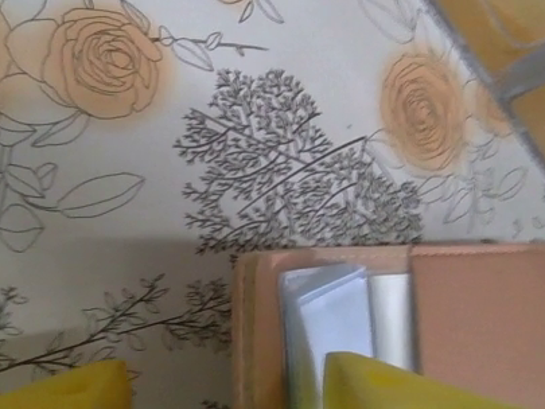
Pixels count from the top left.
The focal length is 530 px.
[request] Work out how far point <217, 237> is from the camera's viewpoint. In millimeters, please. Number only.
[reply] 131
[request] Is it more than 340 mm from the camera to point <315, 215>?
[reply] nope
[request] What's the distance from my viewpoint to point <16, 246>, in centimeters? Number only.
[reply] 10.4
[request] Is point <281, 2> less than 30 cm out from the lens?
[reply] yep
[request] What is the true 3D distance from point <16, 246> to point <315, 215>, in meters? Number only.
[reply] 0.079
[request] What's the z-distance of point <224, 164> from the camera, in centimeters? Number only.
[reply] 13.3
